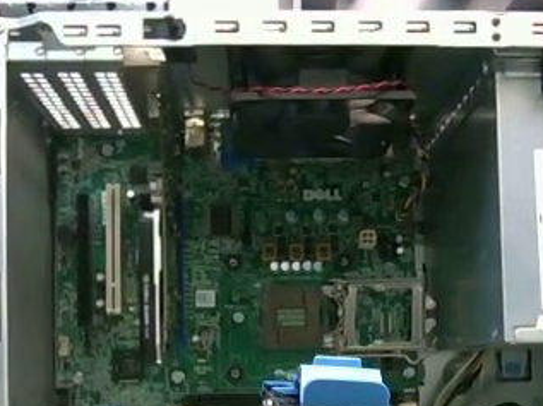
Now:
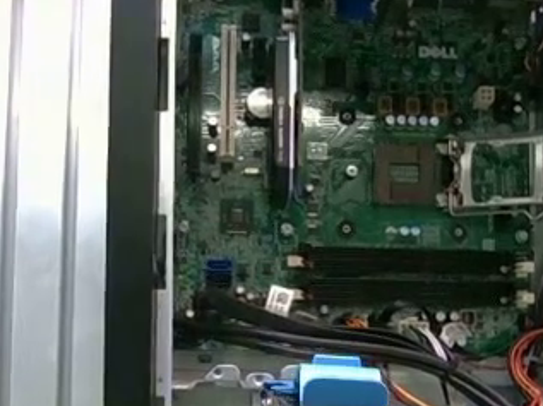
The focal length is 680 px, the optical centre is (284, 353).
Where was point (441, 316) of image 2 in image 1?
out of view
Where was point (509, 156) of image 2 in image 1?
[395, 295]
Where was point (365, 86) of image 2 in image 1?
[250, 233]
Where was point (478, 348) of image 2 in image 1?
out of view
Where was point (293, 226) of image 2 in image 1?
[184, 374]
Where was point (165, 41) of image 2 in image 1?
out of view
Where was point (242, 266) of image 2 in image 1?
out of view
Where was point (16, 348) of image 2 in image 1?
out of view
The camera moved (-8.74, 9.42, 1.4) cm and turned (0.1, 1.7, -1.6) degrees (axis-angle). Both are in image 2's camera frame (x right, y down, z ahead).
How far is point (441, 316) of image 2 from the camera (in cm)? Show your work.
In image 1: out of view, so can't triangulate
Estimated depth ≈ 43.4 cm
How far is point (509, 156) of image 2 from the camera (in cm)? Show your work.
In image 1: (395, 295)
Lens distortion: small
Without the rotation = (395, 295) rotated by (-0.1, -1.7, 1.6) degrees = (376, 299)
Shift in y = 299 − 156 = 143 px
Pixels from centre = 299 − 353 = -54 px
Depth = (focal length × move down − pixels from centre × move ahead) ÷ shift = (680 × 9.42 − (-54) × 1.4) ÷ 143 = (6405.6 − (-75.6)) ÷ 143 = 6481.2 ÷ 143 = 45.3 cm
